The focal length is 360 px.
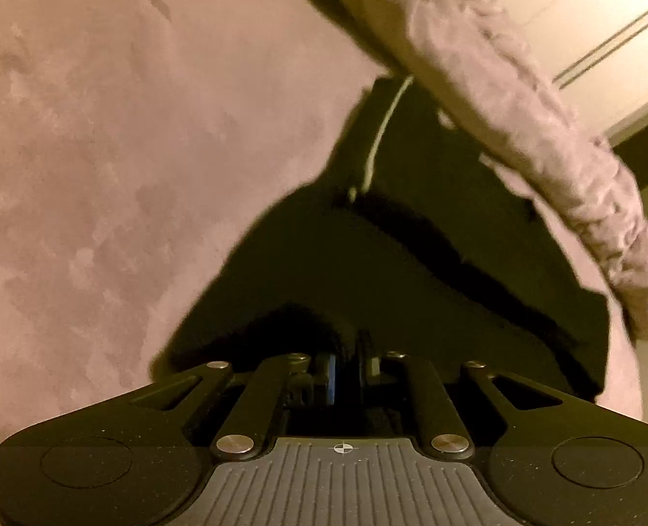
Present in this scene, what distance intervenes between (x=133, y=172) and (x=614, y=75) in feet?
7.80

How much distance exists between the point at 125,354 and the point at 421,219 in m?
0.25

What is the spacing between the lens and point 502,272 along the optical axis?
14.28 inches

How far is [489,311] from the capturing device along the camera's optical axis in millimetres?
354

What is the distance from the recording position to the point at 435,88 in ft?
1.60

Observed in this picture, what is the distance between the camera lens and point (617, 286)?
0.66 m

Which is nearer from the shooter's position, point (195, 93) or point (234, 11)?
point (195, 93)

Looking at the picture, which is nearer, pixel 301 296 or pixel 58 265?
pixel 58 265

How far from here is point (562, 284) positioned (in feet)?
1.50

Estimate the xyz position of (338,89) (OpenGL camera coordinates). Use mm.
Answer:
(15, 201, -390)

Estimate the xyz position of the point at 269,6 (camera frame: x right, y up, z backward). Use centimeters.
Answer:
(-7.7, 34.1, -39.5)

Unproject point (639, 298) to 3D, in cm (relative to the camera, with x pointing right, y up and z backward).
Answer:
(75.2, -9.5, -62.7)

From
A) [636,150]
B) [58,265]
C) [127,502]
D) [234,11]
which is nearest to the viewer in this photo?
[127,502]

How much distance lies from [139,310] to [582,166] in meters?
0.75

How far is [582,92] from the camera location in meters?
1.57

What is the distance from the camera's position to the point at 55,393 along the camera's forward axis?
0.15 metres

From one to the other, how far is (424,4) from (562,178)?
1.315ft

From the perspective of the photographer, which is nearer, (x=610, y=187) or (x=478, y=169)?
(x=478, y=169)

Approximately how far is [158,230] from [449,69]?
0.46 meters

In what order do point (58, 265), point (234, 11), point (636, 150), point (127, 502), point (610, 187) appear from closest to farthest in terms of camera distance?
point (127, 502)
point (58, 265)
point (234, 11)
point (610, 187)
point (636, 150)

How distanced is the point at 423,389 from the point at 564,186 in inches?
26.60

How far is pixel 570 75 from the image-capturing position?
1548mm

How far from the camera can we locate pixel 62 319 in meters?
0.16
